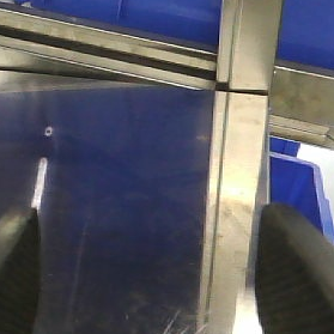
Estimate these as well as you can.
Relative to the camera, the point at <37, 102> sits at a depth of 647 mm.
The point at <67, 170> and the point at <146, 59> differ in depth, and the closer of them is the point at <67, 170>.
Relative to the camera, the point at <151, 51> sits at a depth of 722 mm.
